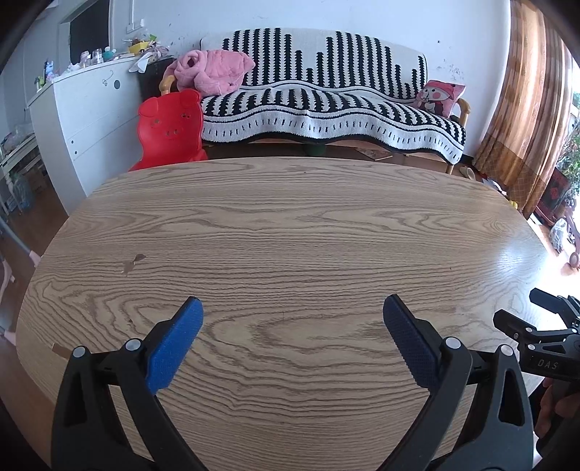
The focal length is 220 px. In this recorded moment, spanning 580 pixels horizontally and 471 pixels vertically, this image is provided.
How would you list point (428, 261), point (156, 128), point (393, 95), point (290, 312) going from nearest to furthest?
point (290, 312), point (428, 261), point (156, 128), point (393, 95)

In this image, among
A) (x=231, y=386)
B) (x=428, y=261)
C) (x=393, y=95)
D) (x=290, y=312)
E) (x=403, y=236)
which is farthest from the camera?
(x=393, y=95)

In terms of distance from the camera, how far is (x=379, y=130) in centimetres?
87.3

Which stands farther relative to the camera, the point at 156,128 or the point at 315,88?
the point at 315,88

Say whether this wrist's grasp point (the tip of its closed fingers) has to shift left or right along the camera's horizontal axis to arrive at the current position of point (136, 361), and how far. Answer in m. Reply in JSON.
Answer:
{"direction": "left", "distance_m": 0.053}

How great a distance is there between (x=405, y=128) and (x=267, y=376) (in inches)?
42.66

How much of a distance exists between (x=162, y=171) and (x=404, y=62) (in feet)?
5.299

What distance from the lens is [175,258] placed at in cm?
25.9

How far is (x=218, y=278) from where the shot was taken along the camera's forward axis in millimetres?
242

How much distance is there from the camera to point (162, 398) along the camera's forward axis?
0.139 m

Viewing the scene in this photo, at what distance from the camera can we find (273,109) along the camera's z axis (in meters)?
0.854

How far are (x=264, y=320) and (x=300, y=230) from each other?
13.5 cm

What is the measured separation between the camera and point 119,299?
0.681 feet

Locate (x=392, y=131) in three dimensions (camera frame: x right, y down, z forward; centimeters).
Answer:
(46.7, -47.5, 87.0)

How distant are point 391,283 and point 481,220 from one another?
30.5 cm

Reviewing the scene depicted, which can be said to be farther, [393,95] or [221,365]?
[393,95]

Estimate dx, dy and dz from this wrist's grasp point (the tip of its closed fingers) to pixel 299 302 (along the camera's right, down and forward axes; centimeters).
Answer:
(1.0, 3.6, 9.4)

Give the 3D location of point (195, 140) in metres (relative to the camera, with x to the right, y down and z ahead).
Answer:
(-0.419, -0.417, 0.860)

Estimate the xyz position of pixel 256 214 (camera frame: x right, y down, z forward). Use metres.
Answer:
(-0.050, -0.029, 0.323)

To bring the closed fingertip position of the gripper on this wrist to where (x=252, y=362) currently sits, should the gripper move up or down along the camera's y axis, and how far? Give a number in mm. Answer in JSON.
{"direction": "down", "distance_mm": 81}

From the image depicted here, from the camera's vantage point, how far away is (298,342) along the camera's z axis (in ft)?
0.633

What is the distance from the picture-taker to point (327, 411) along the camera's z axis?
0.144m

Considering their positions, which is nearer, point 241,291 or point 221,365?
point 221,365

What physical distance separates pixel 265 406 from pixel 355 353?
96mm

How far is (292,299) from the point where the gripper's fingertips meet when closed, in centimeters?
10.2

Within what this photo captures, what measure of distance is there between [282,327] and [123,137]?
5.090 feet

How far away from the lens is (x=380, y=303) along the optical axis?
0.223 metres
